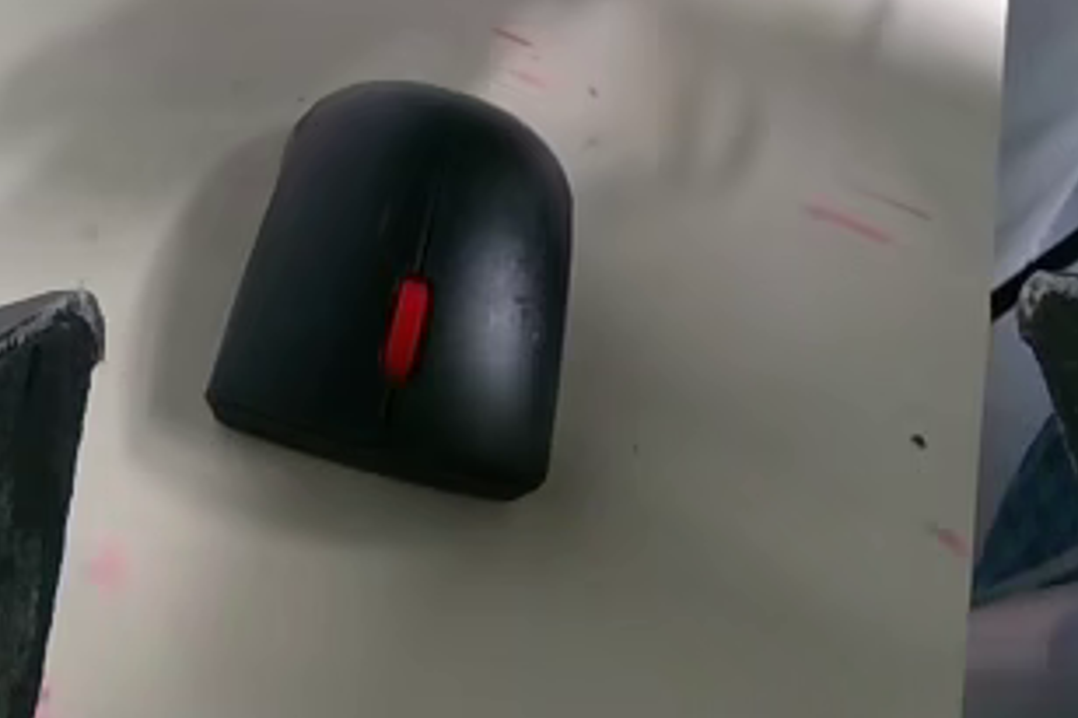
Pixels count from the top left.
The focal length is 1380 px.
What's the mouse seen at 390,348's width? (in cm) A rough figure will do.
I'd estimate 6 cm.
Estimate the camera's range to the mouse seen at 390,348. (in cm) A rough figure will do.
Depth: 22 cm.
